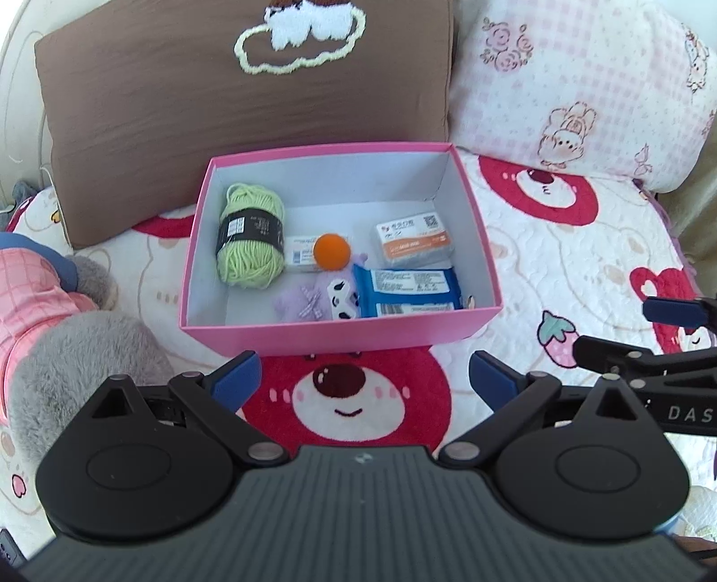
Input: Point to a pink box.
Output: (x=340, y=334)
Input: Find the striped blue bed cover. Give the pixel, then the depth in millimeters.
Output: This photo doesn't show any striped blue bed cover.
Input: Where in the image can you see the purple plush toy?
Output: (x=304, y=305)
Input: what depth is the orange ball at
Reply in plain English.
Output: That's 351 millimetres.
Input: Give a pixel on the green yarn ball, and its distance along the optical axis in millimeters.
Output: (x=251, y=239), 336 millimetres
